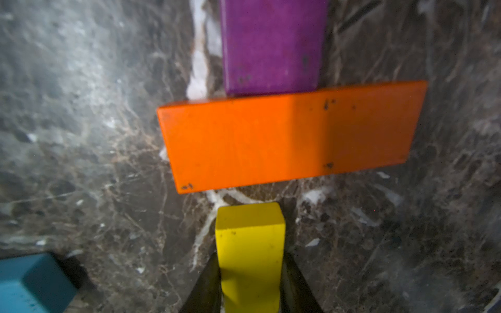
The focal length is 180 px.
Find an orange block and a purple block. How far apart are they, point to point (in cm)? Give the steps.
Orange block: at (240, 141), depth ≈ 5.8 cm
Purple block: at (272, 30), depth ≈ 4.8 cm
Gap in the image plane ≈ 2.8 cm
Depth gap = 5.8 - 4.8 = 1.0 cm
Total distance = √(gap in the image plane² + depth gap²) = √(2.8² + 1.0²) = 3.0 cm
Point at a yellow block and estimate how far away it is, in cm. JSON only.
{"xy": [251, 225], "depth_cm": 7.4}
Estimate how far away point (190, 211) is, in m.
0.08
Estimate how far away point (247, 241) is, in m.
0.08
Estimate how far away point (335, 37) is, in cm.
6.2
